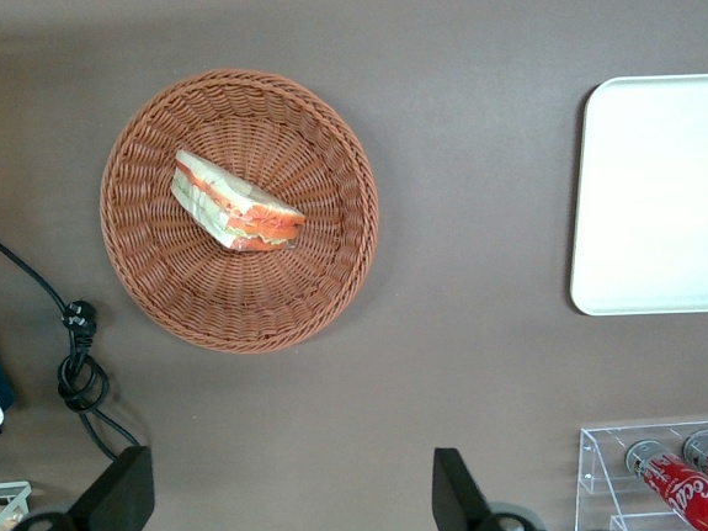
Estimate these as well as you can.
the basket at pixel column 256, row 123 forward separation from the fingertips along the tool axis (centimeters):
38.6
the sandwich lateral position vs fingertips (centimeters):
6.4 left
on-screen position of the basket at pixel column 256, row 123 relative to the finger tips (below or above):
above
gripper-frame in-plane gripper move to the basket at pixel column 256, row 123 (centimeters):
6.7 left, 18.3 up
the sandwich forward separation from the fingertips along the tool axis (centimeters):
28.3
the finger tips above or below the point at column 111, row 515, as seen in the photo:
above
